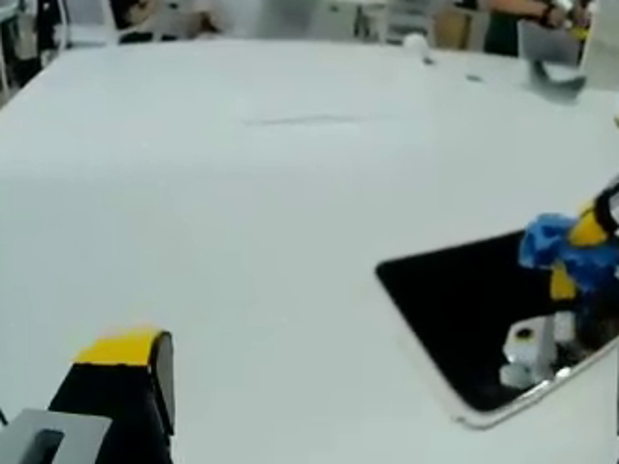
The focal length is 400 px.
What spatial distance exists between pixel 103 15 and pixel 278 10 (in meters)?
0.982

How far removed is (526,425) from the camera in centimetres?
20.5

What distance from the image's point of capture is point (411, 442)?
0.206 m

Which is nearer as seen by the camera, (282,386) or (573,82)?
(282,386)

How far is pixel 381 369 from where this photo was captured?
25.0 centimetres

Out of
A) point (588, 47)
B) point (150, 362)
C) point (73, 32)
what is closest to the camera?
point (150, 362)

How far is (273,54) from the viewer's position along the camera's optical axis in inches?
36.84

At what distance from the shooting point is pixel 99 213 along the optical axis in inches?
14.29

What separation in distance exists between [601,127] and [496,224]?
60.4 centimetres

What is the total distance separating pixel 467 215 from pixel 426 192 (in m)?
0.056

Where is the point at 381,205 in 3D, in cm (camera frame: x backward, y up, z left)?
(-40.9, 2.7, -7.5)

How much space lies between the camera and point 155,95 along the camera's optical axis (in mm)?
638

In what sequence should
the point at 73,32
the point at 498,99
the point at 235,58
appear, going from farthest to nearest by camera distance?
the point at 73,32 > the point at 235,58 > the point at 498,99

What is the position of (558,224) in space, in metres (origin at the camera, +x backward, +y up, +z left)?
(-0.330, -0.001, -0.239)

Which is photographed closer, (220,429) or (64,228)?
(220,429)

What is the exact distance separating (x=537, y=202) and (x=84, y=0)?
209.2 centimetres

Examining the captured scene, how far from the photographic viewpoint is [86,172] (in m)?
0.420

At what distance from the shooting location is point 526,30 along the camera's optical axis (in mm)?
1330

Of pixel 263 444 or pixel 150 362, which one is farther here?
pixel 263 444

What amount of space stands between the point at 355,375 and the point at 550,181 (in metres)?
0.411

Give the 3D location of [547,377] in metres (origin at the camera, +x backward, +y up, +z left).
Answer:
(-0.230, -0.111, -0.159)

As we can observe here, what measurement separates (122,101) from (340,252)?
500 mm

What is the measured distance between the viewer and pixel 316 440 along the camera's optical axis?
0.683 feet
